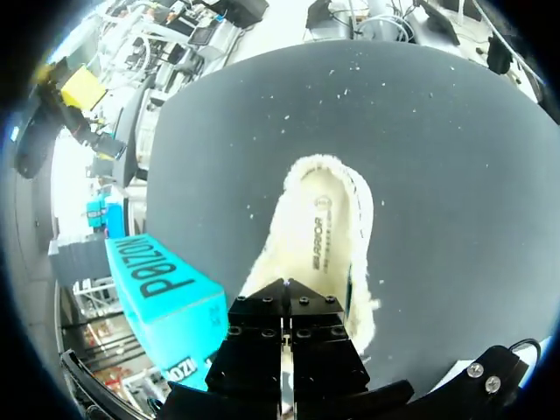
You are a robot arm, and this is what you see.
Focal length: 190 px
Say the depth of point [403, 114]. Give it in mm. 135 mm
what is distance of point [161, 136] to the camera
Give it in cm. 39.1 cm
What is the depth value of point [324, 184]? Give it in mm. 134 mm
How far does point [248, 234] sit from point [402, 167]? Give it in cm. 20.0 cm
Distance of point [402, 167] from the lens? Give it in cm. 14.4 cm
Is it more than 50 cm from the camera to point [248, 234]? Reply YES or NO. NO
